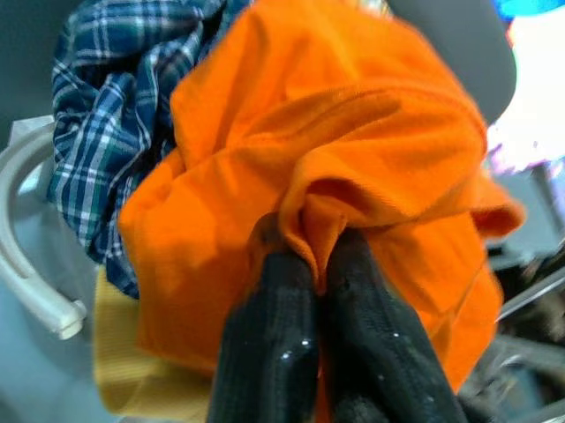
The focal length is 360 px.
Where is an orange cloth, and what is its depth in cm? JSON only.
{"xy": [324, 116], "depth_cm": 10.2}
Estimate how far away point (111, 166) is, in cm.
15.6
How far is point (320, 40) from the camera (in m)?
0.127
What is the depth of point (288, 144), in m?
0.110
